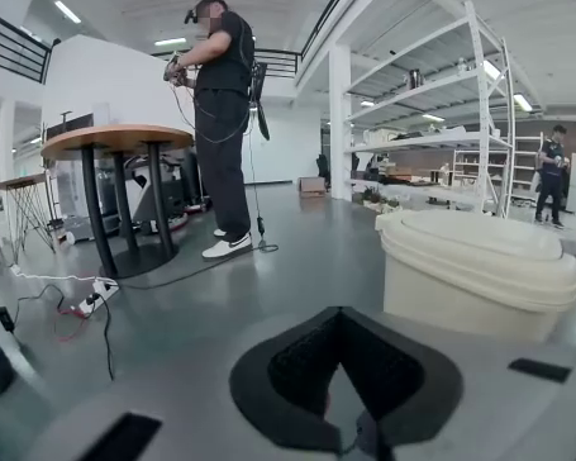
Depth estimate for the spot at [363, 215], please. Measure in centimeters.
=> 184.8
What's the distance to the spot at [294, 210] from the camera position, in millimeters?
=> 2296
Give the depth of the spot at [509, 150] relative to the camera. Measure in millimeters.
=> 767
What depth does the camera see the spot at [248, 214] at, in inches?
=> 49.0
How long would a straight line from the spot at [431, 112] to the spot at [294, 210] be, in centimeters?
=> 200.2
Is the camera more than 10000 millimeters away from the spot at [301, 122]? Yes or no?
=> No.
